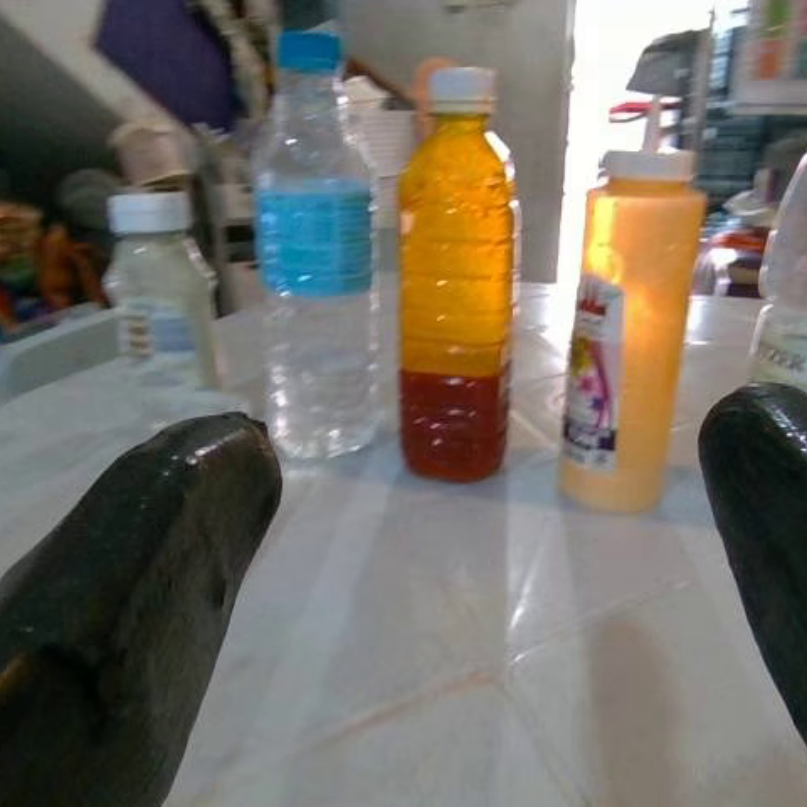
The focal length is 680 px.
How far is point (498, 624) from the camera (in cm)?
26.3
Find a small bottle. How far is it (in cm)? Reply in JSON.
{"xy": [644, 217], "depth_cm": 28.4}
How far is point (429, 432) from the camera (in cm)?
35.3
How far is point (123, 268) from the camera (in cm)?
37.5
